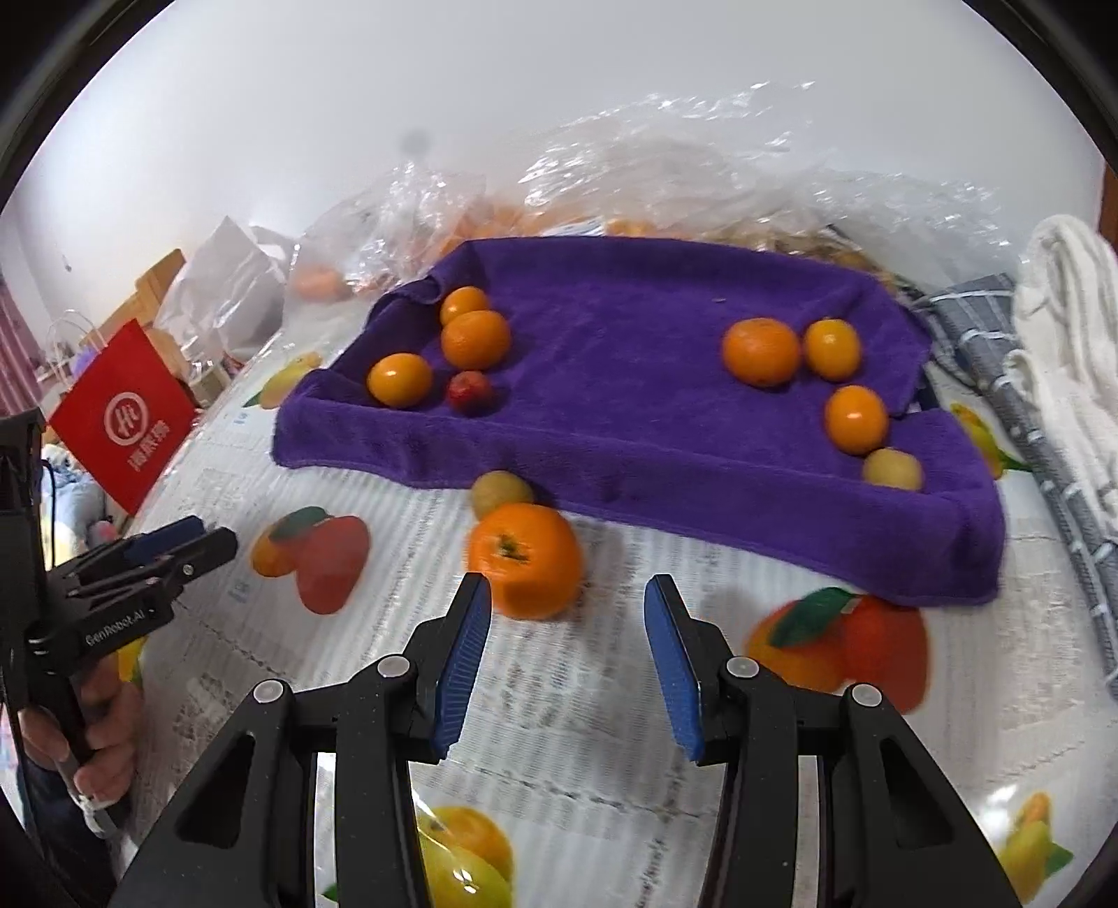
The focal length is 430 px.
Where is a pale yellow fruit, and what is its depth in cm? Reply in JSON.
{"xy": [893, 469], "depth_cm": 14.2}
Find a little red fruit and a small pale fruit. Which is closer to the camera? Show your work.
Little red fruit: pixel (470, 390), depth ≈ 21.1 cm
Small pale fruit: pixel (500, 493), depth ≈ 16.4 cm
Compare the depths: 16.4 < 21.1
Closer: small pale fruit
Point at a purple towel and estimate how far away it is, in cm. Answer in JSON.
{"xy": [629, 420], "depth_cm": 20.6}
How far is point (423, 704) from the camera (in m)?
0.069
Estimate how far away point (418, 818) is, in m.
0.107
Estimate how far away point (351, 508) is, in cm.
20.0
